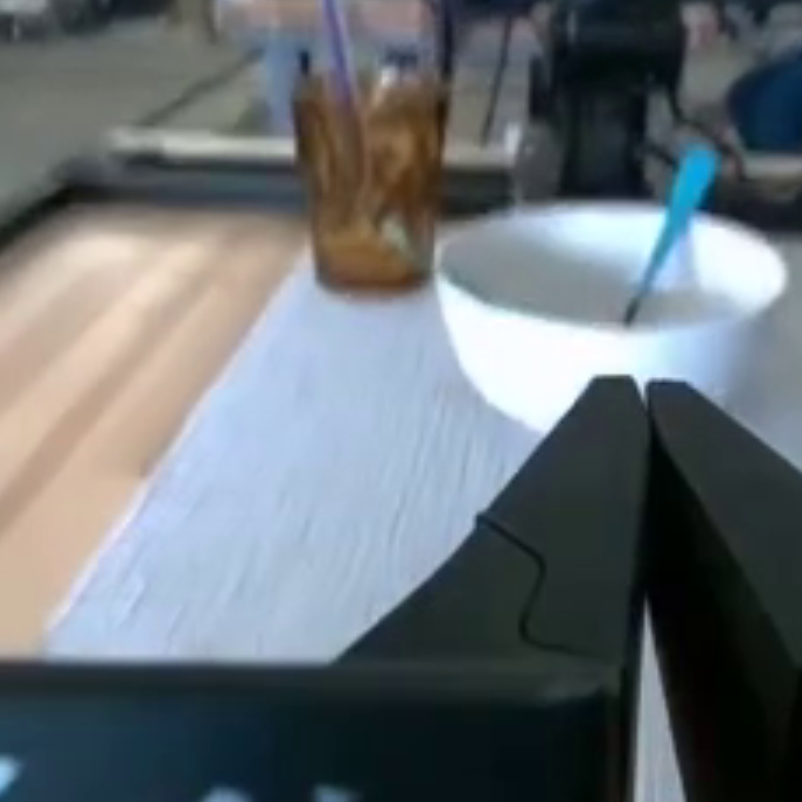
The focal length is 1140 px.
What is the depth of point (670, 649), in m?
0.091
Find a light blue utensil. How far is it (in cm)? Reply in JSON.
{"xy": [698, 162], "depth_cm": 57.5}
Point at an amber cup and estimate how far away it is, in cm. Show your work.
Pixel: (372, 148)
Edges: (369, 78), (369, 292)
Size in pixels = 292 - 78 = 214 px
Physical size ≈ 12.3 cm
Distance = focal length × physical size / size in pixels = 1140 × 12.3 / 214 = 65.5 cm
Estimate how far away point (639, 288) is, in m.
0.571
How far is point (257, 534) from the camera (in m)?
0.437
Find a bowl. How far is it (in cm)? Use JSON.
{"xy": [541, 264], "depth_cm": 56.2}
